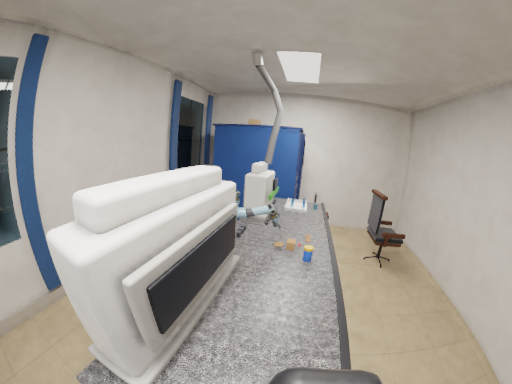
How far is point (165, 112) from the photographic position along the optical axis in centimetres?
317.2

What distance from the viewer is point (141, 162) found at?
283.7 centimetres

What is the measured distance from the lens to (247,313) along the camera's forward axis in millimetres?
1017

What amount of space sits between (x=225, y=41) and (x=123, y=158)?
209.5 centimetres

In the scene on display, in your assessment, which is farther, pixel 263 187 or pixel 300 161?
pixel 300 161

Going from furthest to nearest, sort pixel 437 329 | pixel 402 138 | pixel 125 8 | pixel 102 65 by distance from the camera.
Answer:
pixel 402 138 > pixel 102 65 > pixel 437 329 > pixel 125 8

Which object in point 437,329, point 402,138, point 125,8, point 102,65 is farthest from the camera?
point 402,138

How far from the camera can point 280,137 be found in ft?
12.333

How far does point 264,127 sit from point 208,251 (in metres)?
3.316

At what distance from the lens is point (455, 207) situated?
2.066 metres

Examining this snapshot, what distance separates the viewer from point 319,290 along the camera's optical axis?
123.9cm

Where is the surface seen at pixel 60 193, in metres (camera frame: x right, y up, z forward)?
(-2.184, -0.017, 1.524)

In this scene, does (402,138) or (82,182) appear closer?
(82,182)

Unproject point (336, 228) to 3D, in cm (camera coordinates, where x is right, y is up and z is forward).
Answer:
(188.9, -85.6, 446.5)

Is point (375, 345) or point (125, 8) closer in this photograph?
point (125, 8)

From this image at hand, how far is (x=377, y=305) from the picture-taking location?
194.3 centimetres

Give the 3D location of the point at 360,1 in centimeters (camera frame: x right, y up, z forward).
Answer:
(82.9, 151.2, 94.6)

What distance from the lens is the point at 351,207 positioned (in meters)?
4.454

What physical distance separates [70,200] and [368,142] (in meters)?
5.433

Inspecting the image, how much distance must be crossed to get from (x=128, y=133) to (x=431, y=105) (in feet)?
17.821

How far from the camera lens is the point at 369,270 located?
2.732 m

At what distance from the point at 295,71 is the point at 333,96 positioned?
163.2 cm

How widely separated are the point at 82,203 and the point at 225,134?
3.777 m
